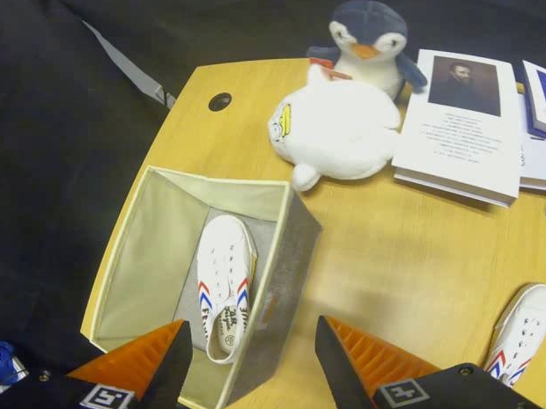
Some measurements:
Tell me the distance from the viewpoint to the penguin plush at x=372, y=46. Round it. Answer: roughly 30 cm
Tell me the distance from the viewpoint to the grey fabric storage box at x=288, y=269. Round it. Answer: roughly 29 cm
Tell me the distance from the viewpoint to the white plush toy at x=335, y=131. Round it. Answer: roughly 36 cm
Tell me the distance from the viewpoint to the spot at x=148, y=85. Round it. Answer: roughly 100 cm
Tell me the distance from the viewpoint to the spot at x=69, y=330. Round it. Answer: roughly 80 cm
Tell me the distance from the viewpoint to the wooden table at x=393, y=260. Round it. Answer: roughly 37 cm
